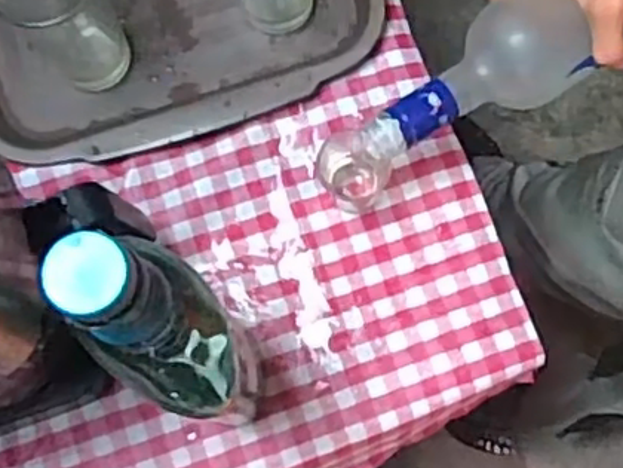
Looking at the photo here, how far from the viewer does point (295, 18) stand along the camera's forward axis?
2.030 feet

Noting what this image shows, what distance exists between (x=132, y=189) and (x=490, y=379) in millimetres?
274

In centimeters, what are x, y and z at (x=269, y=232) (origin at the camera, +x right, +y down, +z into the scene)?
(-2.9, -0.1, 59.3)

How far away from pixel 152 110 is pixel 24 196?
10.4cm

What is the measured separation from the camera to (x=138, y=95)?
2.008 ft

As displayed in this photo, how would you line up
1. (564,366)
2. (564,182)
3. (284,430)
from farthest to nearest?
1. (564,366)
2. (564,182)
3. (284,430)

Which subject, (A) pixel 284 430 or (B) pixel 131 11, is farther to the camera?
(B) pixel 131 11

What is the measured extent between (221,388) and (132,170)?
0.807 ft

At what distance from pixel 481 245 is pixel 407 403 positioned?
0.120 meters

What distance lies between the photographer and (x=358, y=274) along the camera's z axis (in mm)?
584

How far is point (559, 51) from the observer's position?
1.737ft

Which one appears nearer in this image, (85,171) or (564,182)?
(85,171)

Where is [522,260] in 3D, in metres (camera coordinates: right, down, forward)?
(0.275, 0.035, 1.096)

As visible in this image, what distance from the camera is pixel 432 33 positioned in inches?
54.83

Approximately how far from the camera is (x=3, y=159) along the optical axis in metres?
0.593

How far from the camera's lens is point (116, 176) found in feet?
1.953

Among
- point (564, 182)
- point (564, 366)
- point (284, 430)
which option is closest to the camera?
point (284, 430)

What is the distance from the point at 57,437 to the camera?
22.15 inches

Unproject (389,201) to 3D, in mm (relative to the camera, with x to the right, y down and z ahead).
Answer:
(55, -23, 594)

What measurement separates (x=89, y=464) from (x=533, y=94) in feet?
1.224

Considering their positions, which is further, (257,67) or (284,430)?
(257,67)

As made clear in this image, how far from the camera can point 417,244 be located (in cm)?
59.0

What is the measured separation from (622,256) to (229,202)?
0.279 m
